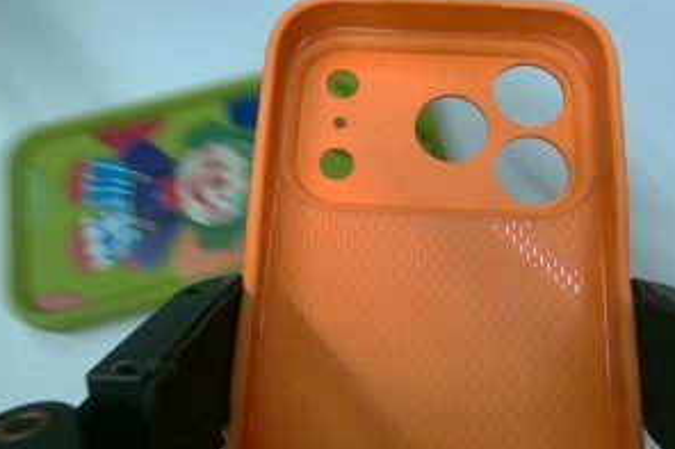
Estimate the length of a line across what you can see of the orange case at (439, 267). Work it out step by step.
True size ≈ 6.6 cm
Opposite edges: (245, 267), (628, 267)
Apparent size = 628 - 245 = 383 px
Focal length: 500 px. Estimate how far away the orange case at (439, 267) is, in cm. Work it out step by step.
Depth = focal length * true size / apparent size = 500 * 6.6 / 383 = 8.6 cm
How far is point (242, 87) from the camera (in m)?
0.178
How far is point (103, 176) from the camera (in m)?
0.171
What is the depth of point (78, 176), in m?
0.172
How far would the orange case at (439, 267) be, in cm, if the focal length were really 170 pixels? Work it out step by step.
Depth = focal length * true size / apparent size = 170 * 6.6 / 383 = 2.9 cm
